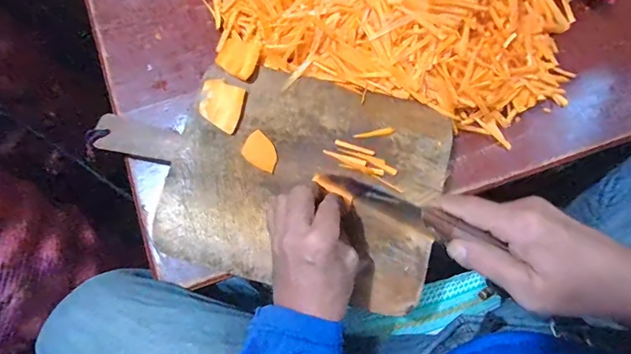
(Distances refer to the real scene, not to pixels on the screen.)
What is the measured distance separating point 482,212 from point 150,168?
35.7 cm

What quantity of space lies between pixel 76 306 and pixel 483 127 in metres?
0.473

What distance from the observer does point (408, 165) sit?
43.6 cm

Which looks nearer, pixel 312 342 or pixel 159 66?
pixel 312 342

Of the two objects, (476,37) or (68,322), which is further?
(476,37)

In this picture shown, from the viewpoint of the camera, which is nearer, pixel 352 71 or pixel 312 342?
pixel 312 342

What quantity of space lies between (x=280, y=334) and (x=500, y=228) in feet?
0.671

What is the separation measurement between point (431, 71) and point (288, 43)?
0.165 meters

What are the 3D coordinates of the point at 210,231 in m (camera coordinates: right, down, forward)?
(-0.112, 0.059, 0.423)

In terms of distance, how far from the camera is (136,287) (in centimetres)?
39.6

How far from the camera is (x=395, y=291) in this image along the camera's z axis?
408mm

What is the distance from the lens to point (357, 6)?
434mm

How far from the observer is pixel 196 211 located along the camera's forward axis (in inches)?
16.82

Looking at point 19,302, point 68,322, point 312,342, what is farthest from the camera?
point 19,302

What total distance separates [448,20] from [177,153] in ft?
1.070

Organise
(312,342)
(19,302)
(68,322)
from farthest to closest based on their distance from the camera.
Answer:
(19,302) → (68,322) → (312,342)

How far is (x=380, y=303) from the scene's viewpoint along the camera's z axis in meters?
0.404

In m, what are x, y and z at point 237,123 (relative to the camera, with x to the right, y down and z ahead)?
(-0.086, -0.059, 0.438)

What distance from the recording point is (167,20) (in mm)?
503

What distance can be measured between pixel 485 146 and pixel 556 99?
0.351ft

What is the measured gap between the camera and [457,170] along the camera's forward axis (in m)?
0.465

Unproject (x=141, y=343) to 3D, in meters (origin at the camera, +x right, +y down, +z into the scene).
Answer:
(-0.158, 0.152, 0.360)

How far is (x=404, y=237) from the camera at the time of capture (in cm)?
41.9
